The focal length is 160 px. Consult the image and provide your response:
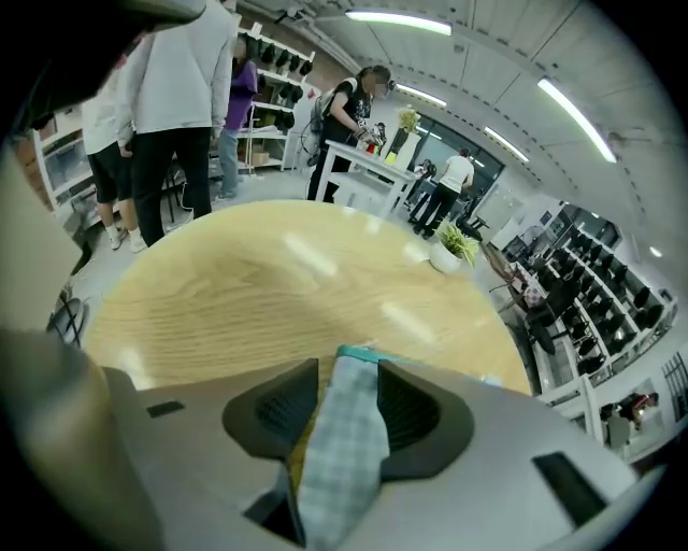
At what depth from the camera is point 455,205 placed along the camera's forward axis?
84.42 inches

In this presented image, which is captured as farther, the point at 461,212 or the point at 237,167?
the point at 461,212

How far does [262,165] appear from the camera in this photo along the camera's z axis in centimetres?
201.4

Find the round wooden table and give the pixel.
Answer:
(235,290)

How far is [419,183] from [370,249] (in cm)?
275.6

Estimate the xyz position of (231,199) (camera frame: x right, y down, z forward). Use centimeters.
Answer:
(-130.4, -91.2, 150.0)

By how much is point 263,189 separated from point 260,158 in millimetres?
625

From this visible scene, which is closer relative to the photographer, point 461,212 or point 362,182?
point 362,182

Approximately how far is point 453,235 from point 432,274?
0.076m

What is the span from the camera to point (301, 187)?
2260 mm

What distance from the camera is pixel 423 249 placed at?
313 millimetres

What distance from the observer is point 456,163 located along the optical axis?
171.5 centimetres

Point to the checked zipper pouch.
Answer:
(344, 446)

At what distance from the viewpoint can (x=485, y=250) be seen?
384.9 centimetres

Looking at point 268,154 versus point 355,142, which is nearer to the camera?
point 355,142

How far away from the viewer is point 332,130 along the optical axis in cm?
104.4

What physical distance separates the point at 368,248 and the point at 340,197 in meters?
2.246

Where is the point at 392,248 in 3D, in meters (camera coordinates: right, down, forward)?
(0.080, -0.056, 0.276)

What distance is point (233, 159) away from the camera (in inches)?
48.37
